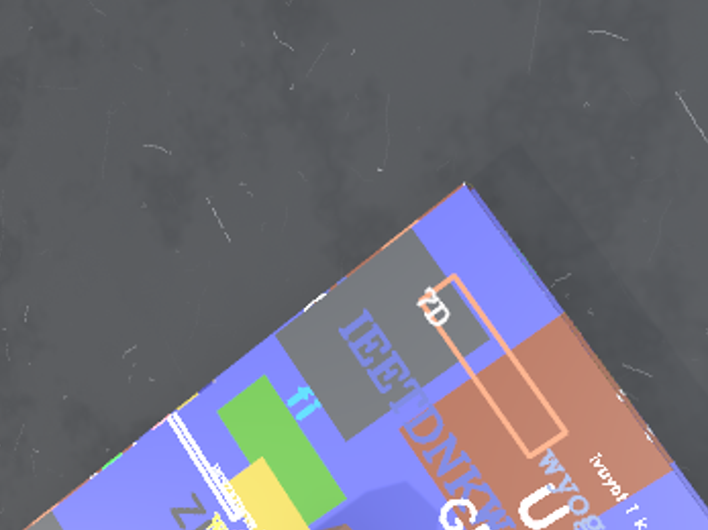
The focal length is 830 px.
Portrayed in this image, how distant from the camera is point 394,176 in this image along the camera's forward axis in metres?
0.280

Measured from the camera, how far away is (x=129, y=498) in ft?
1.047

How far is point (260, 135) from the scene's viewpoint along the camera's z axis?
298mm

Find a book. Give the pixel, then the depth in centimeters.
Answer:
(456,504), 27.0 centimeters

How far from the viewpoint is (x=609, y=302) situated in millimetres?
255

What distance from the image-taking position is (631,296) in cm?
25.2

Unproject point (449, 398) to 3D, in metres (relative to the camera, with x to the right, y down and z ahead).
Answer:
(0.031, 0.043, 0.268)

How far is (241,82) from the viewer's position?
300 mm

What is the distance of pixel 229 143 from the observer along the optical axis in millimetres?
303

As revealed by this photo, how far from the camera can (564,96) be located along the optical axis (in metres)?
0.256

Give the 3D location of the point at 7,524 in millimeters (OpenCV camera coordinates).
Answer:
(-140, 106, 355)
